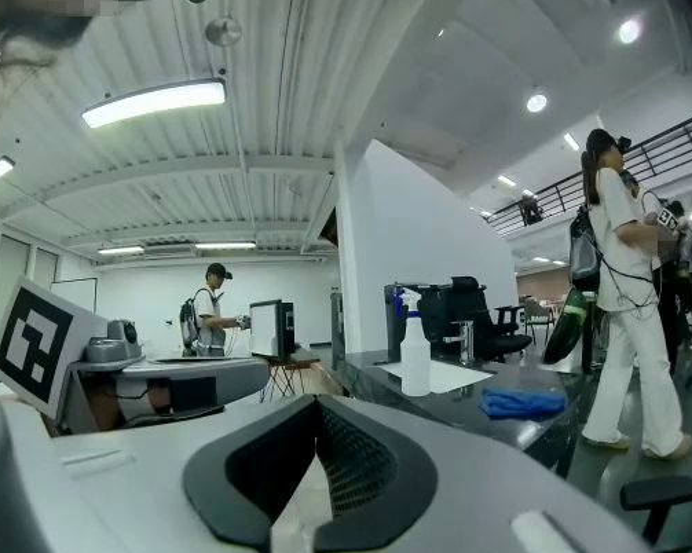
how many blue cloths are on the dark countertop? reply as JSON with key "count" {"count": 1}
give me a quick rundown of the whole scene It's a bright indoor workspace with white walls, a ribbed white ceiling and a railing up at the right. A dark glossy counter holds a few cleaning items, with a black office chair behind it. People wearing caps and backpacks are standing on both sides of the room, and grey and black gripper parts fill the foreground.
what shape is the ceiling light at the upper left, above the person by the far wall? It's a long, narrow bar that looks slightly curved in this view.
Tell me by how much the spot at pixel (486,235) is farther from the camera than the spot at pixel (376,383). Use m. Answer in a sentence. Along the optical axis, the spot at pixel (486,235) is offset behind the spot at pixel (376,383) by 3.04 metres.
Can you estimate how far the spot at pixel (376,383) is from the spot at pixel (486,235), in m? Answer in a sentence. distance from the spot at pixel (486,235) to the spot at pixel (376,383) is roughly 4.17 metres
